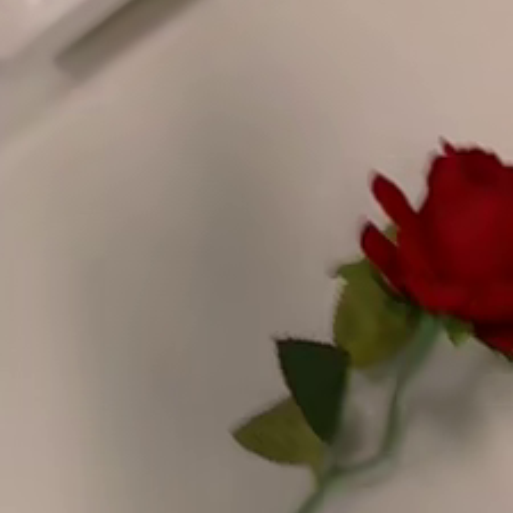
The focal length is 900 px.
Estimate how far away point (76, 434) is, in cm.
45.4
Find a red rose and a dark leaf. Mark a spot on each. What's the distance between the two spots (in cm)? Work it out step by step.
Red rose: pixel (484, 242), depth ~ 30.8 cm
Dark leaf: pixel (315, 379), depth ~ 33.7 cm
Offset across the image ~ 7.8 cm
Depth offset = 33.7 - 30.8 = 2.9 cm
Straight-line distance = sqrt(offset across the image**2 + depth offset**2) = sqrt(7.8**2 + 2.9**2) = 8.3 cm
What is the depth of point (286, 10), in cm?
49.9
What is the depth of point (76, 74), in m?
0.573
